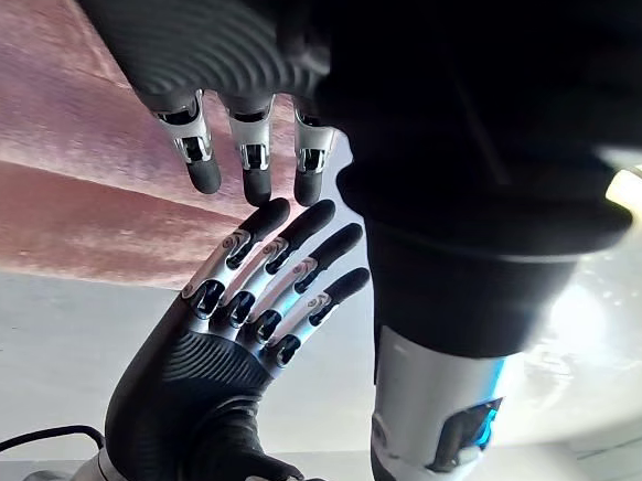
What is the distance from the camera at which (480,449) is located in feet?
0.31

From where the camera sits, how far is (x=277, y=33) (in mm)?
62

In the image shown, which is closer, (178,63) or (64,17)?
(178,63)

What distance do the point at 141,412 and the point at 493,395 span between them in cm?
13.1

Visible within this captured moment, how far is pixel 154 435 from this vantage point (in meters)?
0.14

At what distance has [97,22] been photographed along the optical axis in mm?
64

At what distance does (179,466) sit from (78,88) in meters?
0.17

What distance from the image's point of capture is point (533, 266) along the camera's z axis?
65 mm

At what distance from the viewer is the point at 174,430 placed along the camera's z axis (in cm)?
14.0

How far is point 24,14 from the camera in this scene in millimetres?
113

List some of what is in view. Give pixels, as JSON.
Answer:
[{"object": "towel", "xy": [36, 159]}]

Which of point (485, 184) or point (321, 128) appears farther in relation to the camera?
point (321, 128)

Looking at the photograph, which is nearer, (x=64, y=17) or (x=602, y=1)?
(x=602, y=1)

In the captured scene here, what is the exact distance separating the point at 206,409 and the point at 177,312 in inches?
1.76

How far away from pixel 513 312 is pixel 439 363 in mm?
22

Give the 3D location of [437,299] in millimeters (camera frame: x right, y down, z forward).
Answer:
(27, 13, 76)

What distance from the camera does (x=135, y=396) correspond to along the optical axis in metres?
0.14

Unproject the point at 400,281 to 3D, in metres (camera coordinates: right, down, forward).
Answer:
(0.019, 0.010, 0.079)
